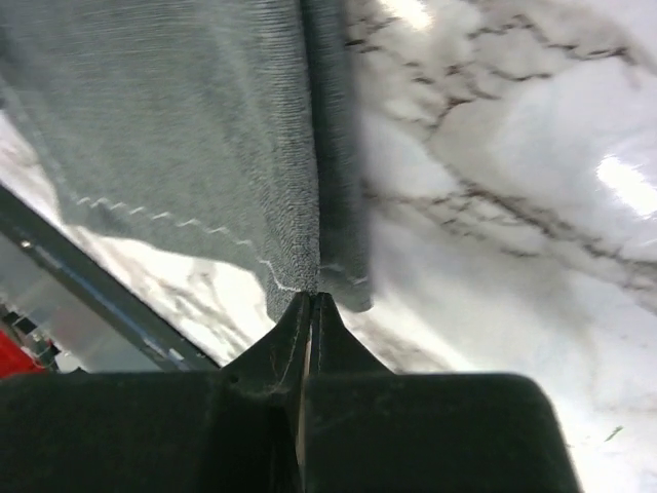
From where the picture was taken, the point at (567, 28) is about 0.092 m away.
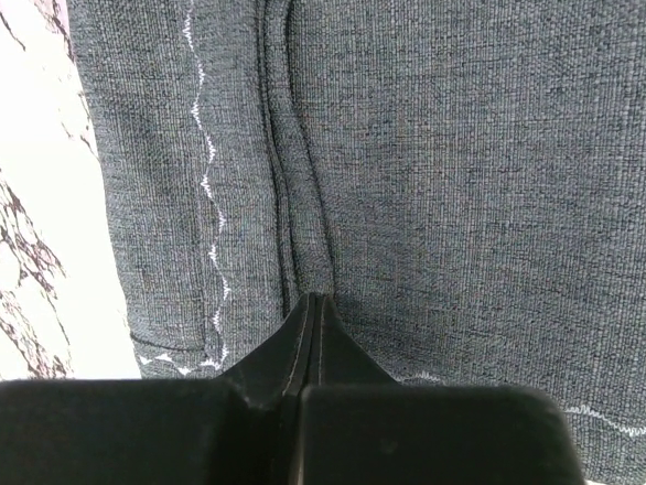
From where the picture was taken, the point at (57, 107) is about 0.168 m away.
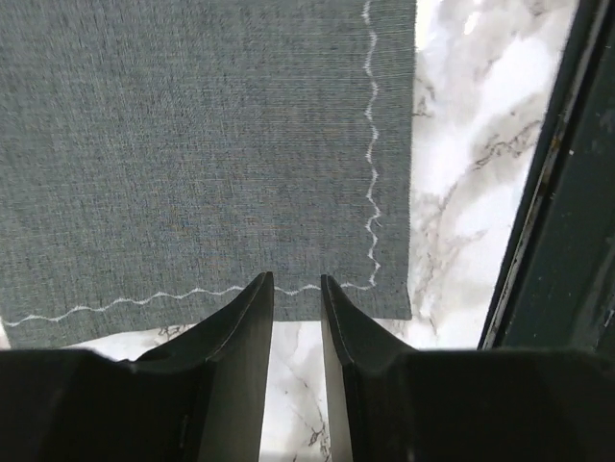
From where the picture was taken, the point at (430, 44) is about 0.189 m away.
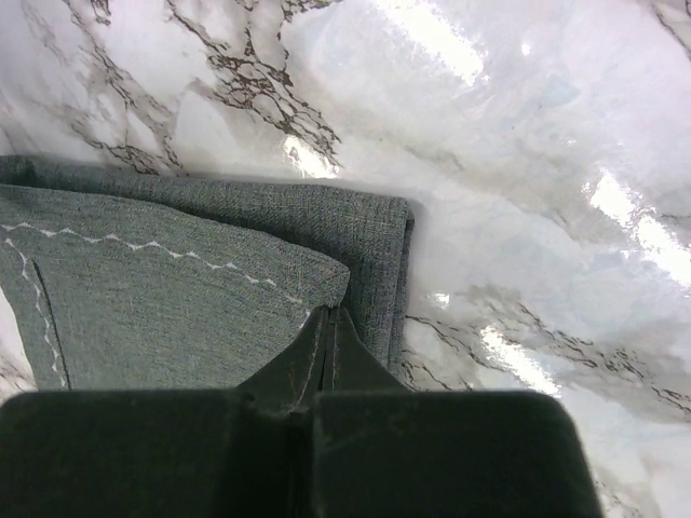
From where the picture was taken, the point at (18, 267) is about 0.252 m away.
